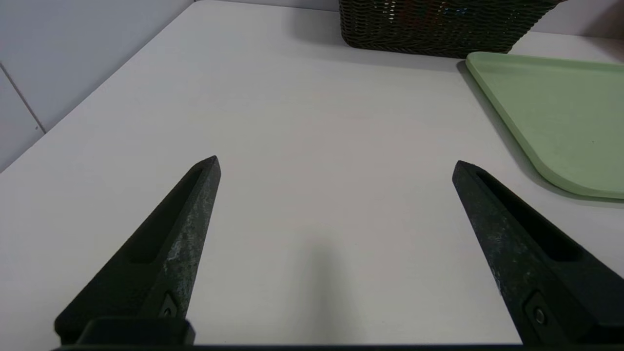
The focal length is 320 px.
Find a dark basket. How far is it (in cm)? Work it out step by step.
Location: (449, 28)
Endpoints: (341, 29), (529, 29)
Size in the image = 529 - 341 = 188 px
True size ≈ 24.1 cm
Distance from the camera = focal length · true size / size in the image = 320 · 24.1 / 188 = 41.0 cm
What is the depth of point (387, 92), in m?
0.36
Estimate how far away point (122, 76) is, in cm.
34.8
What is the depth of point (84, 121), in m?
0.28
